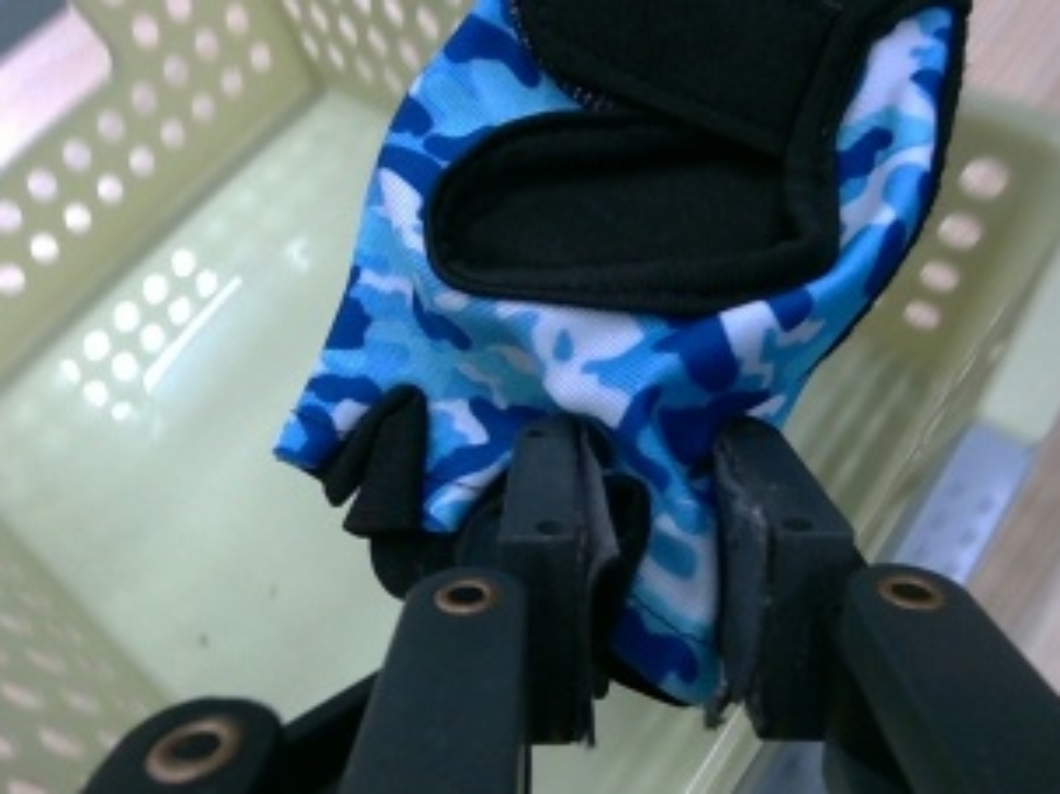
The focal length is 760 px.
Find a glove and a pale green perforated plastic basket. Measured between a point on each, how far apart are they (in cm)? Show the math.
Glove: at (648, 197), depth ≈ 9.2 cm
Pale green perforated plastic basket: at (99, 568), depth ≈ 22.4 cm
Offset in the image plane ≈ 16.7 cm
Depth offset = 22.4 - 9.2 = 13.2 cm
Distance = √(offset in the image plane² + depth offset²) = √(16.7² + 13.2²) = 21.3 cm
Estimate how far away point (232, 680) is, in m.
0.20
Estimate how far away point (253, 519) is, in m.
0.22
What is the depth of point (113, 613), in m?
0.22
